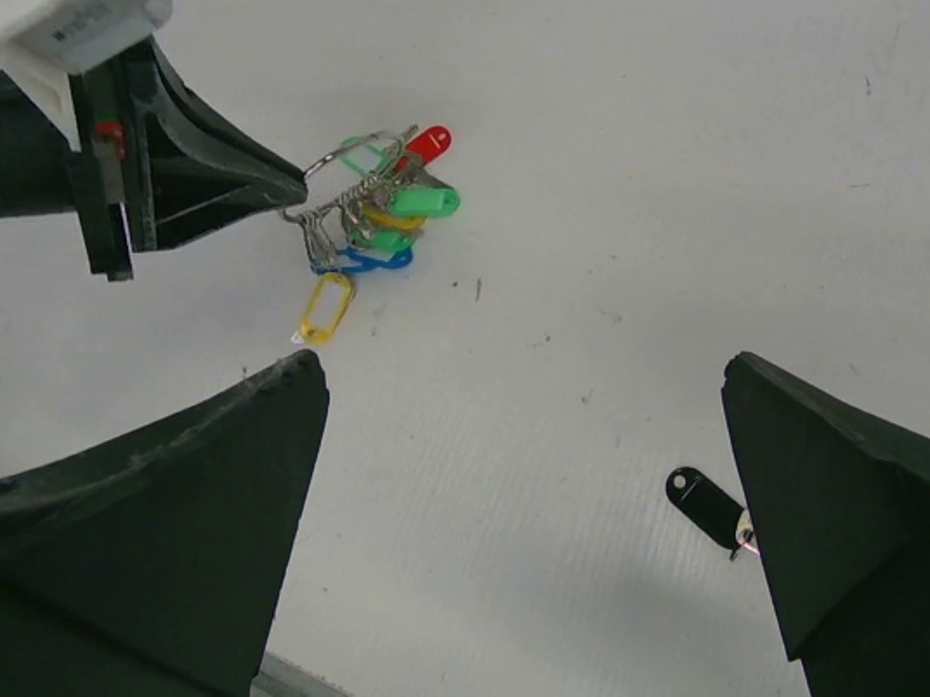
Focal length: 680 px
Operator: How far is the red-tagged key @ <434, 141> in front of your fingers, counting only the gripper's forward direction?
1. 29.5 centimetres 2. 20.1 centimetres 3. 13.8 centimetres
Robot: 1.
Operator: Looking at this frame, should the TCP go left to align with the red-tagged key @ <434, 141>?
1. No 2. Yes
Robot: 2.
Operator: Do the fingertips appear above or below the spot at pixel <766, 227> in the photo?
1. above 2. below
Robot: 2.
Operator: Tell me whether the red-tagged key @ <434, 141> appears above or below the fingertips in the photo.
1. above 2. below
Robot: 1.
